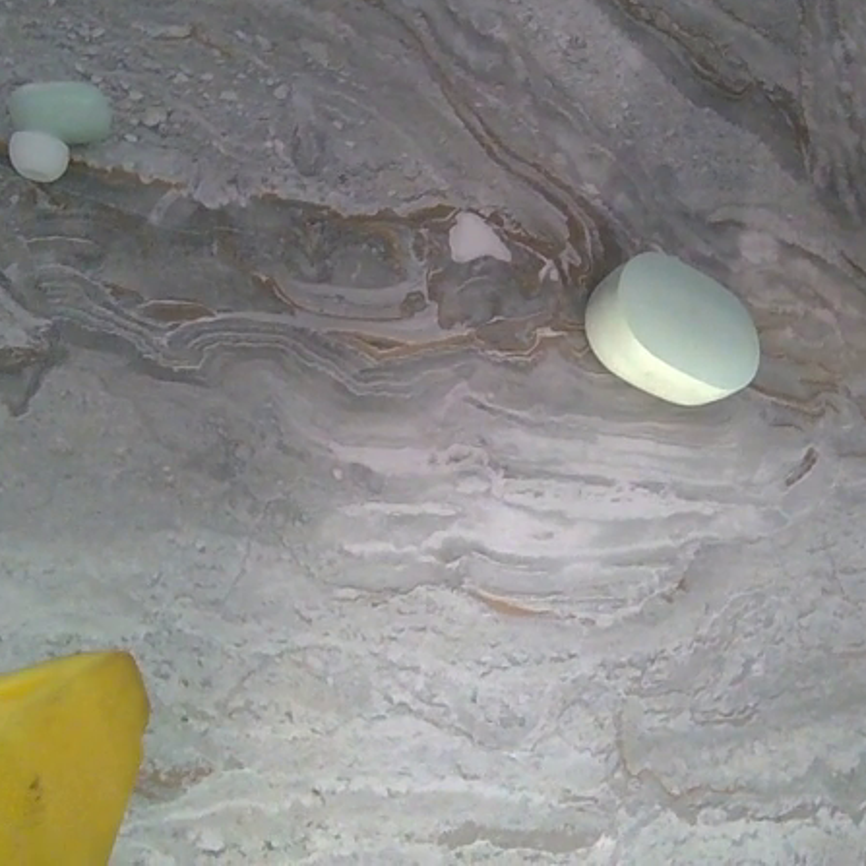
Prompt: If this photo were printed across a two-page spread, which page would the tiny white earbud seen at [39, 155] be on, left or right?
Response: left

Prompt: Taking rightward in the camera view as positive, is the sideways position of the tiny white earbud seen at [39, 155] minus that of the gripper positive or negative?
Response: negative

